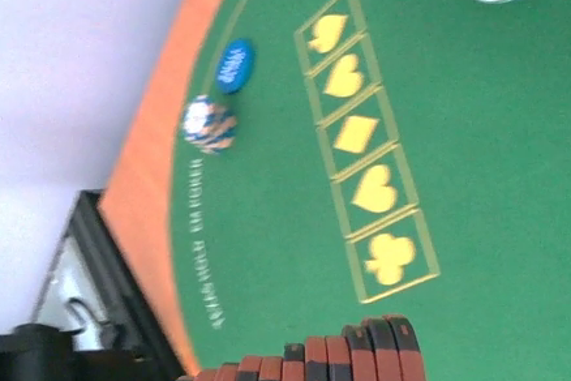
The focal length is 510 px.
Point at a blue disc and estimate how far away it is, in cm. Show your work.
Location: (234, 69)
Opposite edges: (225, 91), (246, 39)
Span in pixels = √((246 − 225)² + (91 − 39)²) = 56 px
Real span ≈ 4.8 cm
Depth = focal length × real span ÷ span in pixels = 510 × 4.8 ÷ 56 = 43.7 cm
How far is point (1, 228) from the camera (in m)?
0.67
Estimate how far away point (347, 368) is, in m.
0.08
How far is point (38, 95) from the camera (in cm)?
59.8
